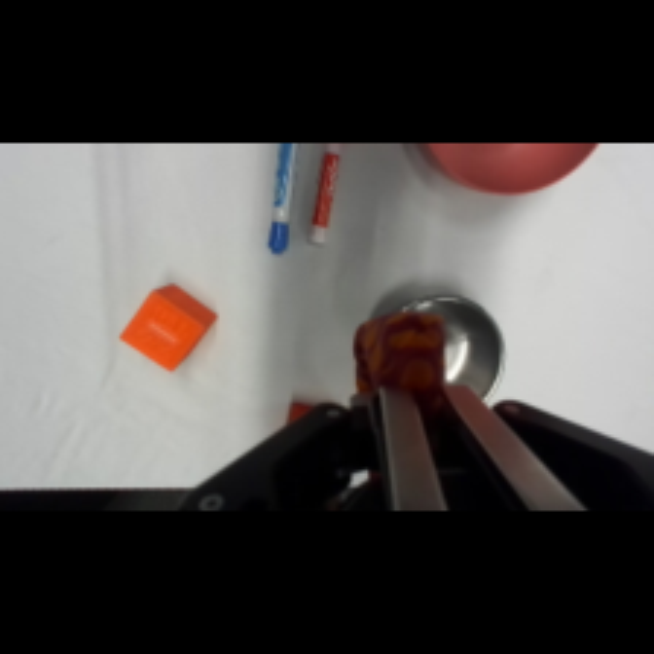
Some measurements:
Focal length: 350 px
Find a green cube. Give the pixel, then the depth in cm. I'd need a view that shows the green cube, and this one doesn't.
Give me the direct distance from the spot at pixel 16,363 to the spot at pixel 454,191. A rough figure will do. Roughly 49 cm.
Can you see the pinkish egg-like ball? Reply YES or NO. NO
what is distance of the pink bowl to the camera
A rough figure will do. It's roughly 35 cm from the lens.
